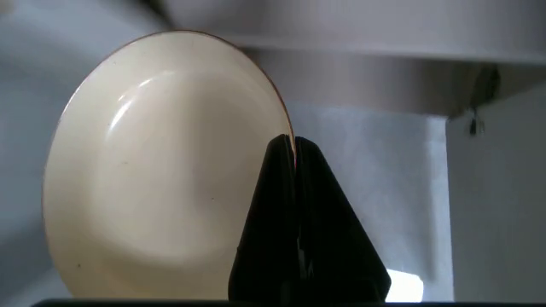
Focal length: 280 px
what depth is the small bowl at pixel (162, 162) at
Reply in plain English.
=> 0.176 meters from the camera.
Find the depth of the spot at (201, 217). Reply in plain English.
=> Depth: 0.171 meters.
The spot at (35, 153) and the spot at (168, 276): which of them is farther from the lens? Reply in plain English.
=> It would be the spot at (35, 153).
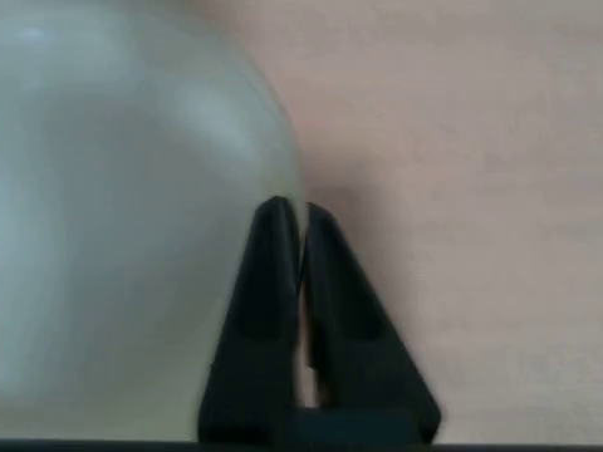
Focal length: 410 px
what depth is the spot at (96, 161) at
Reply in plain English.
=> 0.135 meters from the camera.
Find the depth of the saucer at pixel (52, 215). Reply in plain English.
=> Depth: 0.132 meters.
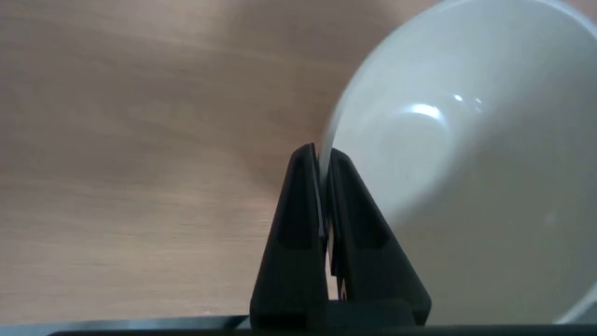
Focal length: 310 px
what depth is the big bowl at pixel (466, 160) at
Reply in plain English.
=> 0.163 meters from the camera.
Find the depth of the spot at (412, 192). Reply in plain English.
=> Depth: 0.167 meters.
